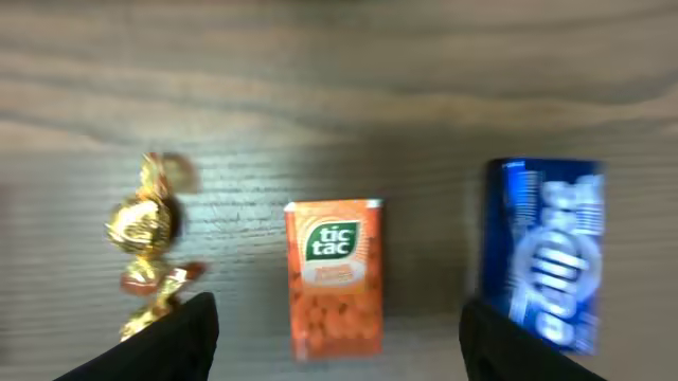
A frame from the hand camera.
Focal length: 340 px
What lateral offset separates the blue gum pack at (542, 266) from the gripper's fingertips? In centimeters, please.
7.9 centimeters right
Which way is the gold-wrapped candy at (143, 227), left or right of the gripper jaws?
Left
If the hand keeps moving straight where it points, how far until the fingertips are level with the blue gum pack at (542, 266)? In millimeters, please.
39 millimeters
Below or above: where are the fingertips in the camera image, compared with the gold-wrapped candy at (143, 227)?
Below
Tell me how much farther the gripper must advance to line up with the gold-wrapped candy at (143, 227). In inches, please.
1.7 inches
